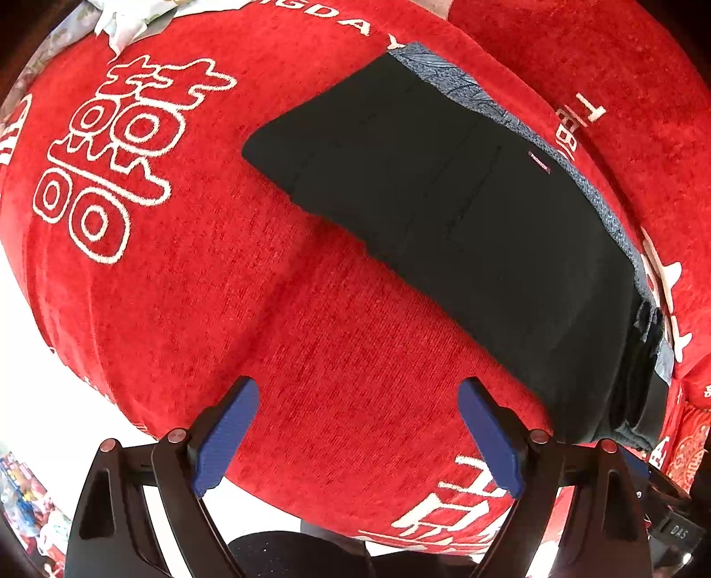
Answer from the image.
farther target (the spot at (309, 386), the spot at (285, 189)):
the spot at (309, 386)
the spot at (166, 376) to the spot at (313, 435) straight line:
11.0 cm
distance camera to the spot at (516, 403):
16.9 cm
the spot at (488, 175) distance from viewpoint:
14.5 cm
the spot at (313, 435) camera depth:
16.4 cm
the spot at (166, 376)/the spot at (198, 448) closer to camera:
the spot at (198, 448)
dist the spot at (198, 448) to the spot at (516, 403):
19.9 cm
